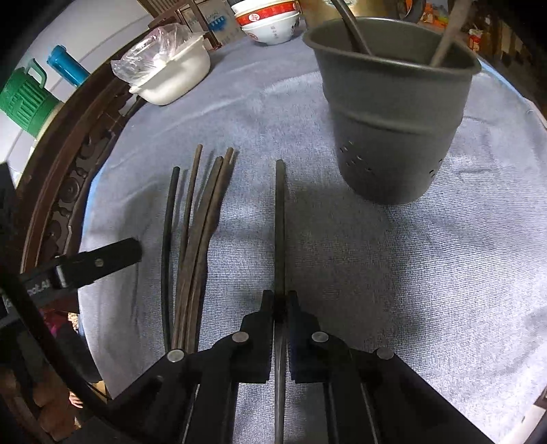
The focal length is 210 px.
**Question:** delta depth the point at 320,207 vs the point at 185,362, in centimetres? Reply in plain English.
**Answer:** The point at 320,207 is farther by 8.0 cm.

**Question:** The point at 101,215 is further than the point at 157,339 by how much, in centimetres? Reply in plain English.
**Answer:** Around 11.3 cm deeper.

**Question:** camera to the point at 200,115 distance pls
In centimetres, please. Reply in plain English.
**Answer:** About 24.4 cm from the camera.

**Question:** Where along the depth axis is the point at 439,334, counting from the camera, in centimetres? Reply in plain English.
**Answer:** Roughly 9.1 cm from the viewpoint.

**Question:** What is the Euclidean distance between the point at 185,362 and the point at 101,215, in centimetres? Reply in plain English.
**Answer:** Roughly 35.3 cm.

